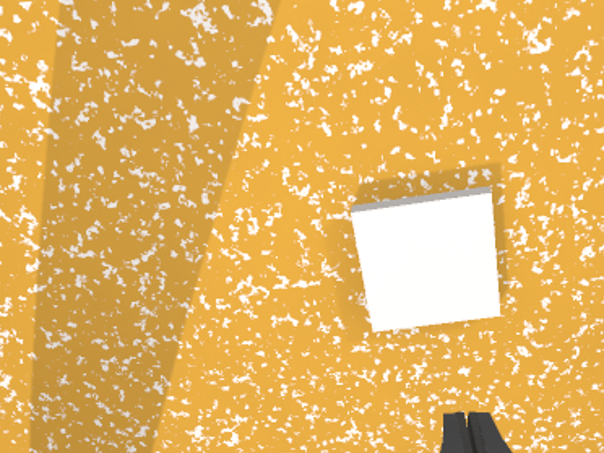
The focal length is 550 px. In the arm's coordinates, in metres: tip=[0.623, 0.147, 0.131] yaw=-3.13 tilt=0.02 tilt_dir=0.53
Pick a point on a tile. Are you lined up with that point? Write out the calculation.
Tile: at (427, 258)
Spot straight below the gripper: (434, 250)
Offset right in the image: about -0.002 m
Offset up in the image: about -0.003 m
Image right, in the arm's axes = (cos(yaw), sin(yaw)) = (cos(-3.13), sin(-3.13)) = (-1.000, -0.012)
Image up, in the arm's axes = (-sin(yaw), cos(yaw)) = (0.012, -1.000)
Move = offset right * image right + offset up * image up = -0.002 * (-1.000, -0.012) + (-0.003) * (0.012, -1.000) = (0.002, 0.003) m
New position = tip + move = (0.623, 0.147) + (0.002, 0.003) = (0.625, 0.150) m
Distance to move = sqrt(0.002^2 + 0.003^2) = 0.004 m
Lined up (within 0.02 m)? 0.004 < 0.02, so yes
